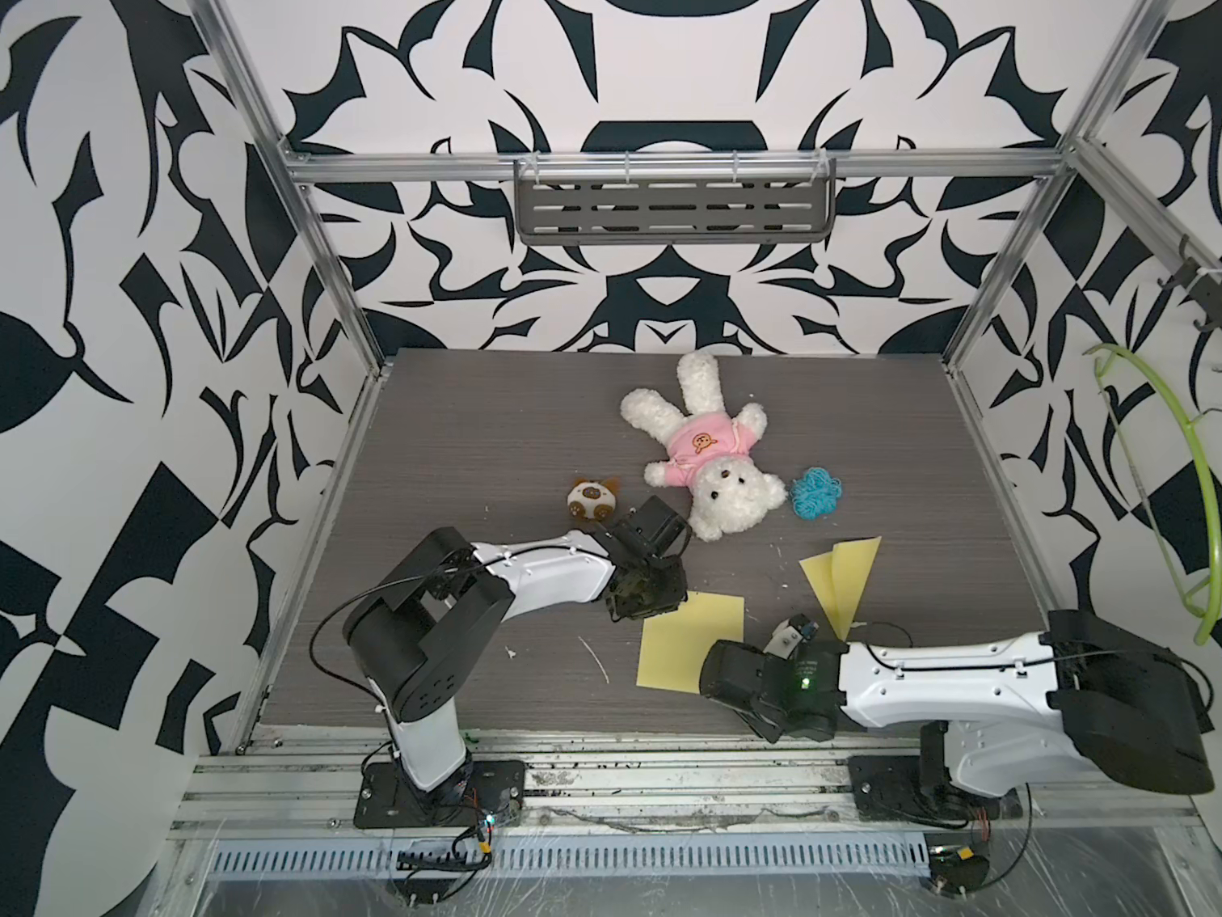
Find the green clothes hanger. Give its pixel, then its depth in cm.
(1187, 601), 68.9 cm
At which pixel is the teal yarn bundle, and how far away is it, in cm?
(815, 496), 100.0 cm
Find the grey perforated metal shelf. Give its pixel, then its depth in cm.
(625, 199), 95.5 cm
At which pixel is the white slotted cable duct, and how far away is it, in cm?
(718, 853), 71.7 cm
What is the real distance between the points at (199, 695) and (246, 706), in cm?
9.9
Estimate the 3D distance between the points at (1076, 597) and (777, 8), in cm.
95.8
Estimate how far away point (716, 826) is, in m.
0.735
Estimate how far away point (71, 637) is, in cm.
60.3
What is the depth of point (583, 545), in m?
0.641
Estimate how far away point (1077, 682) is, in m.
0.484
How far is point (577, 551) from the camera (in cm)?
61.9
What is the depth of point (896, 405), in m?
1.204
